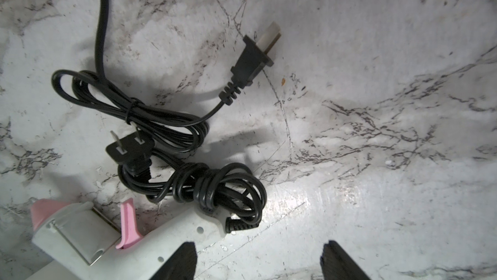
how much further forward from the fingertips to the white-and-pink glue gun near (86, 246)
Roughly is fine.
0.05 m
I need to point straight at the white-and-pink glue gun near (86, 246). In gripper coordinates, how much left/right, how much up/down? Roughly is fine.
0.16 m left, 0.06 m down
